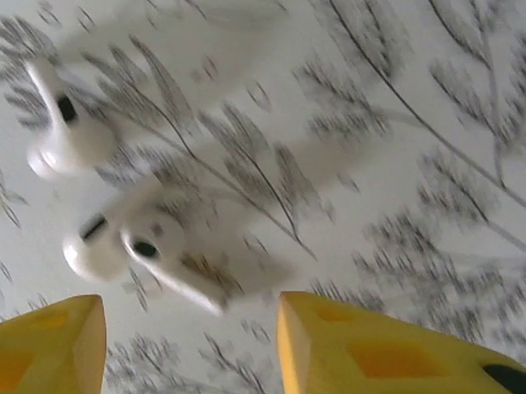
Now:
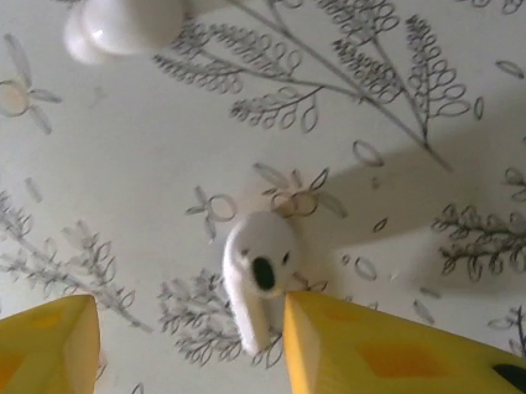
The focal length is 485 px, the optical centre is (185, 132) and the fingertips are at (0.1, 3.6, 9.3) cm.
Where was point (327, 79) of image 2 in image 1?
[222, 189]
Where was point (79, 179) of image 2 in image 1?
[40, 262]
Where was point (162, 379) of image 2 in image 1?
out of view
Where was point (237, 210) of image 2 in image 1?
[161, 286]
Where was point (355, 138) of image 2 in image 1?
[245, 231]
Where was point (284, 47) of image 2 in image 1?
[190, 165]
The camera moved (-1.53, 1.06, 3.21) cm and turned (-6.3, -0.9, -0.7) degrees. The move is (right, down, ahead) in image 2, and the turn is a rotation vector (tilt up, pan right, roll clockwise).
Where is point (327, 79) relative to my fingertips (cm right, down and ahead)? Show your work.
In image 1: (222, 189)
Lens distortion: small
With the camera's turn undone = (222, 189) rotated by (6.3, 0.9, 0.7) degrees = (229, 136)
Shift in x = 229 - 327 = -98 px
Pixels from centre = 229 - 185 = 44 px
Depth = (focal length · move right - pixels from centre · move ahead) / shift = (485 · (-1.53) - 44 · 3.21) / (-98) = (-742.05 - 141.24) / (-98) = -883.29 / (-98) = 9.0 cm
Right of the camera = (x - centre x) · depth / focal length = (327 - 185) · 9.0 / 485 = 2.6 cm
Down from the camera = (y - centre y) · depth / focal length = (79 - 132) · 9.0 / 485 = -1.0 cm
Offset = (right, down, depth) - fingertips = (2.6, -1.0, 9.0) - (0.1, 3.6, 9.3) = (2.5, -4.6, -0.3) cm
Between the fingers? no
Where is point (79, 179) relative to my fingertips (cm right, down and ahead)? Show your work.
In image 1: (40, 262)
Lens distortion: small
With the camera's turn undone = (40, 262) rotated by (6.3, 0.9, 0.7) degrees = (50, 204)
Shift in x = 50 - 79 = -29 px
Pixels from centre = 50 - 185 = -135 px
Depth = (focal length · move right - pixels from centre · move ahead) / shift = (485 · (-1.53) - (-135) · 3.21) / (-29) = (-742.05 - (-433.35)) / (-29) = -308.7 / (-29) = 10.6 cm
Right of the camera = (x - centre x) · depth / focal length = (79 - 185) · 10.6 / 485 = -2.3 cm
Down from the camera = (y - centre y) · depth / focal length = (179 - 132) · 10.6 / 485 = 1.0 cm
Offset = (right, down, depth) - fingertips = (-2.3, 1.0, 10.6) - (0.1, 3.6, 9.3) = (-2.4, -2.6, 1.3) cm
Between the fingers? no
